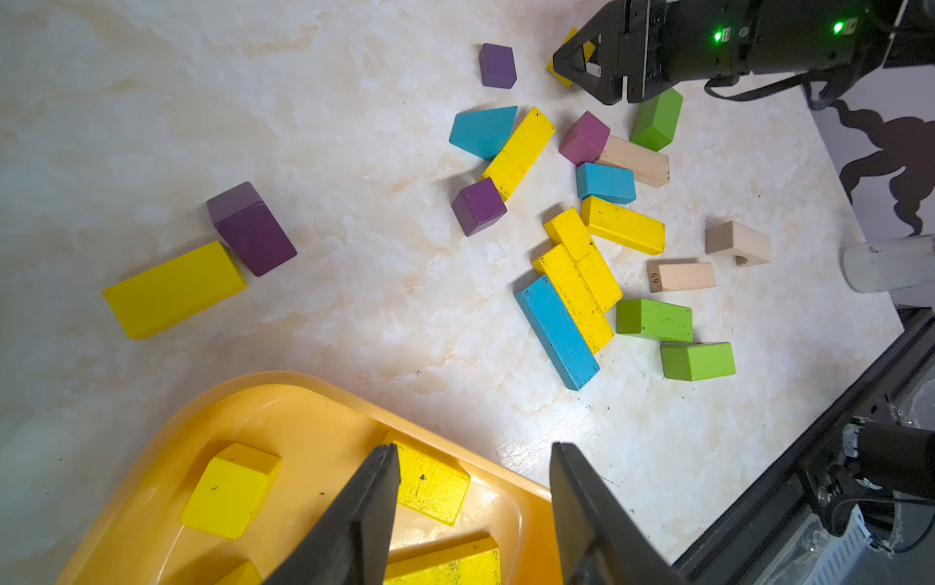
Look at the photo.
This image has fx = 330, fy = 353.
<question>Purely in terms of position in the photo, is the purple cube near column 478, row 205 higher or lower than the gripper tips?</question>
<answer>higher</answer>
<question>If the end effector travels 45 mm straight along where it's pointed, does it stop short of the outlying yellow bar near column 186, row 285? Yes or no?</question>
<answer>yes</answer>
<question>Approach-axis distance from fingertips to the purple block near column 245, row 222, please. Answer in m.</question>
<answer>0.130 m</answer>
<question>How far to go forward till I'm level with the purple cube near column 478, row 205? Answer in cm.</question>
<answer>18.5 cm</answer>
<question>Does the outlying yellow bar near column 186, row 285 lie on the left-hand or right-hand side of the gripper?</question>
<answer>left</answer>
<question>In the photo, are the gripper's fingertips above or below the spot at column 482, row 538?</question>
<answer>above</answer>
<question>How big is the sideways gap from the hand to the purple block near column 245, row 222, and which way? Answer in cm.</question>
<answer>left: 13.7 cm</answer>
